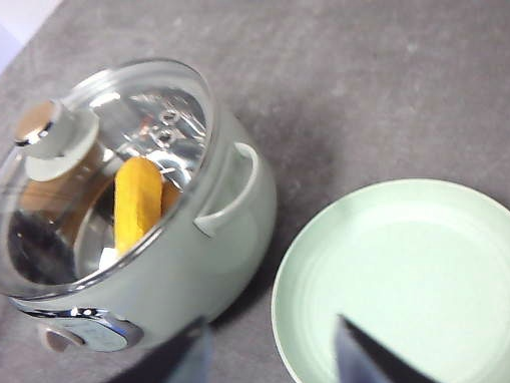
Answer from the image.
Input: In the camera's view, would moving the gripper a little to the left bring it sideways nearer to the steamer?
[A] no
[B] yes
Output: B
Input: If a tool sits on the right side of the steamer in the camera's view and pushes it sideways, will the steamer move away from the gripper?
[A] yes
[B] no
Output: A
